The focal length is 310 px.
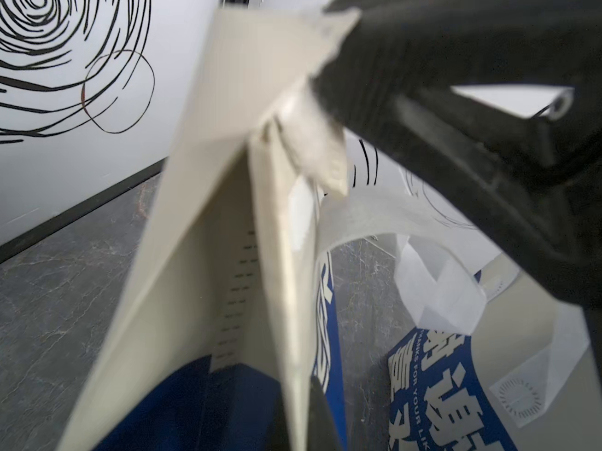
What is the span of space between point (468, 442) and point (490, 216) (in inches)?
10.04

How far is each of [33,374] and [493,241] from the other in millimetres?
406

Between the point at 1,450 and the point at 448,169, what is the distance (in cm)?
39.6

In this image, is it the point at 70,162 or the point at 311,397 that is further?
the point at 70,162

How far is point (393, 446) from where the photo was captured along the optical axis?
1.082 feet

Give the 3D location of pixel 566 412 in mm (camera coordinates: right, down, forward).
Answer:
(154, 101, 183)

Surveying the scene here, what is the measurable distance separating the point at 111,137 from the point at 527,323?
54.8cm

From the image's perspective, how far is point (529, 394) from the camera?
202mm

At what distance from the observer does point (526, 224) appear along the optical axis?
0.212ft

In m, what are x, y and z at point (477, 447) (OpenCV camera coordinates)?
(0.132, 0.155, 0.237)

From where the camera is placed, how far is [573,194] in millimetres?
69

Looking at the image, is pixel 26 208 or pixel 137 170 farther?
pixel 137 170

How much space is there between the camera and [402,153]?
6.1 cm

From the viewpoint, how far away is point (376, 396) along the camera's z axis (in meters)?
0.407

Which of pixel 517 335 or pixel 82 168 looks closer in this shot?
pixel 517 335

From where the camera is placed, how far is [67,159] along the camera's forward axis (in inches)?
16.59

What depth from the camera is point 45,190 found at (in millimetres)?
413

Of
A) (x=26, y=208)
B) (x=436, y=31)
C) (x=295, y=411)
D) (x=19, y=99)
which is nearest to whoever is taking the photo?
(x=436, y=31)

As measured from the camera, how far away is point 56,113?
14.89 inches

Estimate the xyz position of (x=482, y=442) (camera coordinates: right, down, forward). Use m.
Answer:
(0.134, 0.149, 0.233)

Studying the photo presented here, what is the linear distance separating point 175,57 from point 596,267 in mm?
582

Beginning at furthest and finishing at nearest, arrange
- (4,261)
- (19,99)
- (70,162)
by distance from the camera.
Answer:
(70,162) → (4,261) → (19,99)

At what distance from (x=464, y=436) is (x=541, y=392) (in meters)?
0.081
